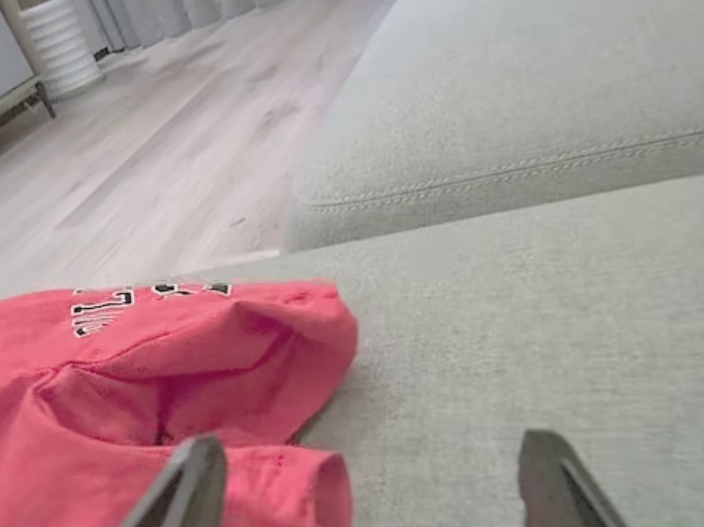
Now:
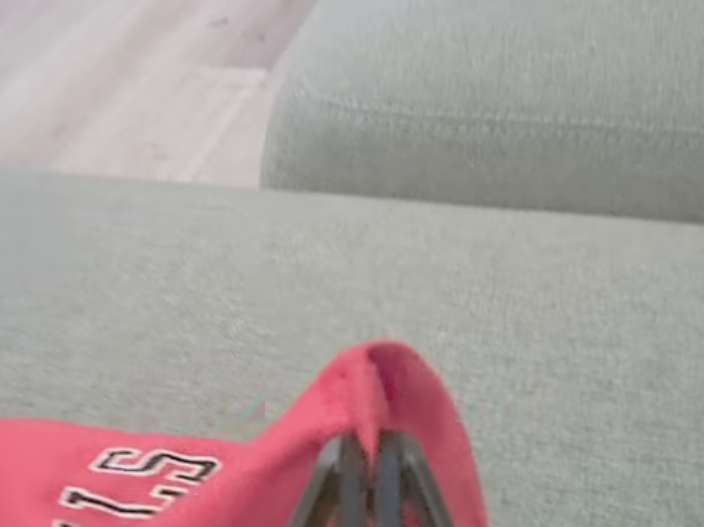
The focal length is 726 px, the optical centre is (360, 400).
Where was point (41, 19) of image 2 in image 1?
[91, 252]
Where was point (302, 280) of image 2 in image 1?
[308, 273]
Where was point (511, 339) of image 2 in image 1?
[456, 262]
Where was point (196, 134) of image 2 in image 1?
hidden
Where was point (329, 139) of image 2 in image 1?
[325, 230]
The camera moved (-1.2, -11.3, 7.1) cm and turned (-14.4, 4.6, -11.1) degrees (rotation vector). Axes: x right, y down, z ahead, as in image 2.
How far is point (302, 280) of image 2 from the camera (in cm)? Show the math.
Match in image 1: (308, 273)
Lens distortion: small
With the camera's turn undone = (308, 273) rotated by (14.4, -4.6, 11.1) degrees = (289, 56)
Parallax in y = 56 - 280 = -224 px
Pixels from centre = 56 - 400 = -344 px
Depth = (focal length * move down - pixels from centre * move ahead) / parallax = (726 * (-11.3) - (-344) * 7.1) / (-224) = (-8203.8 - (-2442.4)) / (-224) = -5761.4 / (-224) = 25.7 cm
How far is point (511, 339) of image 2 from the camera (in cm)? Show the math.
Match in image 1: (456, 262)
Lens distortion: small
With the camera's turn undone = (456, 262) rotated by (14.4, -4.6, 11.1) degrees = (448, 80)
Parallax in y = 80 - 339 = -259 px
Pixels from centre = 80 - 400 = -320 px
Depth = (focal length * move down - pixels from centre * move ahead) / parallax = (726 * (-11.3) - (-320) * 7.1) / (-259) = (-8203.8 - (-2272)) / (-259) = -5931.8 / (-259) = 22.9 cm
